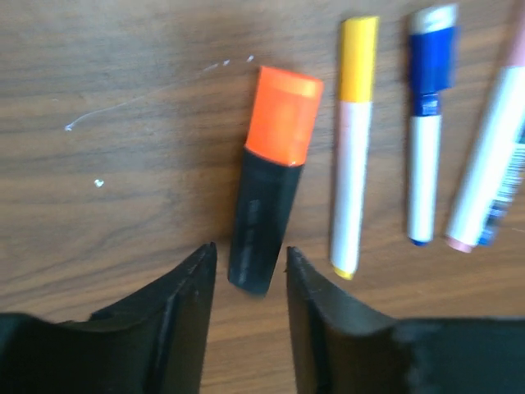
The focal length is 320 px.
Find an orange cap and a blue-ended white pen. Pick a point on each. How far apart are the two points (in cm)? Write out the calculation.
Orange cap: at (289, 96), depth ≈ 11.2 cm
Blue-ended white pen: at (432, 26), depth ≈ 11.7 cm
Difference in the image plane ≈ 6.0 cm
Depth difference = 11.7 − 11.2 = 0.5 cm
Distance = √(difference in the image plane² + depth difference²) = √(6.0² + 0.5²) = 6.0 cm
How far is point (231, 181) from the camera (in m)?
0.150
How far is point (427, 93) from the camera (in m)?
0.129
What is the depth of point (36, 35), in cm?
11.6
